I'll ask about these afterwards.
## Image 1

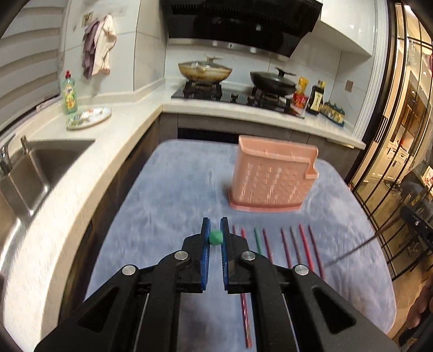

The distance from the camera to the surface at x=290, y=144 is 34.2cm.
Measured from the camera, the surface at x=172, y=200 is 37.1cm away.
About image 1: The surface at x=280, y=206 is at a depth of 37.3cm.
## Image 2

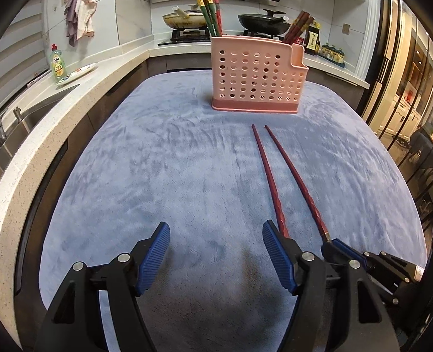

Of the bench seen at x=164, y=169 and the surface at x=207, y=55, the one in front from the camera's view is the bench seen at x=164, y=169.
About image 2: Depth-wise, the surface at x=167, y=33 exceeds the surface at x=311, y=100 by 54.5cm.
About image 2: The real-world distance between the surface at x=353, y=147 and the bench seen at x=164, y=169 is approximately 35.2cm.
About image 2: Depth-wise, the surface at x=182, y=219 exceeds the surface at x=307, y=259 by 10.4cm.
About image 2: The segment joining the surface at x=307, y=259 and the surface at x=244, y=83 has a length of 29.2cm.
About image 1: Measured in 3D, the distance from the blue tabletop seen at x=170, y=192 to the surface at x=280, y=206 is 25.9cm.
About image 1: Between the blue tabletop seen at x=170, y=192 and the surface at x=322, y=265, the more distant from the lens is the blue tabletop seen at x=170, y=192.
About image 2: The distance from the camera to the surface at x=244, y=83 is 27.6cm.
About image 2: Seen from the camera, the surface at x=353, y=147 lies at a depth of 26.3cm.
